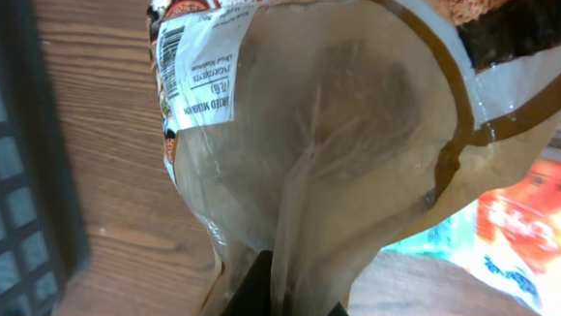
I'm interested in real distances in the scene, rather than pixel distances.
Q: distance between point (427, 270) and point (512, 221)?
Just about 0.076 meters.
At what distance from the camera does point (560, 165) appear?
That's 0.127 meters.
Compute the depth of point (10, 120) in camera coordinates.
Roughly 0.209 meters.
